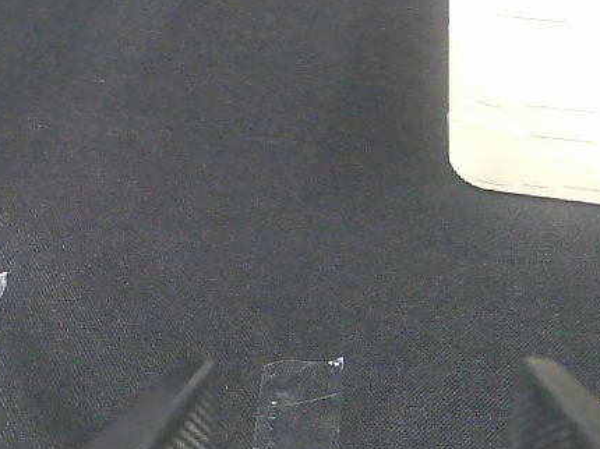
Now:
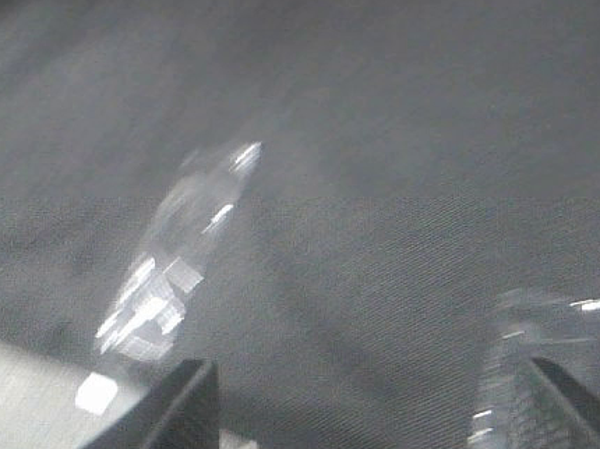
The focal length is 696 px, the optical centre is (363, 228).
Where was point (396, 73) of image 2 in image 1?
[145, 194]
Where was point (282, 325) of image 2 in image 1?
[41, 444]
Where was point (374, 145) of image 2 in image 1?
[128, 258]
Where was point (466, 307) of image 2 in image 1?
[229, 387]
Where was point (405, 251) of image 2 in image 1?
[166, 348]
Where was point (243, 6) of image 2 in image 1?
out of view
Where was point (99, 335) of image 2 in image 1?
out of view
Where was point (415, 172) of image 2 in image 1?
[169, 276]
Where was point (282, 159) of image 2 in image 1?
[33, 284]
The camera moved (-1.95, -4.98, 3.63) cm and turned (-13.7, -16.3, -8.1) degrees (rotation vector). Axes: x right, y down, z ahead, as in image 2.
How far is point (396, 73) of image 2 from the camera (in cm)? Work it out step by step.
Match in image 1: (145, 194)
Lens distortion: small
With the camera's turn undone = (145, 194) rotated by (13.7, 16.3, 8.1) degrees = (364, 10)
Disparity in y = 10 − 73 = -63 px
Pixels from centre = 10 − 228 = -218 px
Depth = (focal length × move down − pixels from centre × move ahead) ÷ disparity = (696 × (-4.98) − (-218) × 3.63) ÷ (-63) = (-3466.08 − (-791.34)) ÷ (-63) = -2674.74 ÷ (-63) = 42.5 cm
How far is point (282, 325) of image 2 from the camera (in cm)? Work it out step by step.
Match in image 1: (41, 444)
Lens distortion: small
With the camera's turn undone = (41, 444) rotated by (13.7, 16.3, 8.1) degrees = (253, 232)
Disparity in y = 232 − 325 = -93 px
Pixels from centre = 232 − 228 = 4 px
Depth = (focal length × move down − pixels from centre × move ahead) ÷ disparity = (696 × (-4.98) − 4 × 3.63) ÷ (-93) = (-3466.08 − 14.52) ÷ (-93) = -3480.6 ÷ (-93) = 37.4 cm
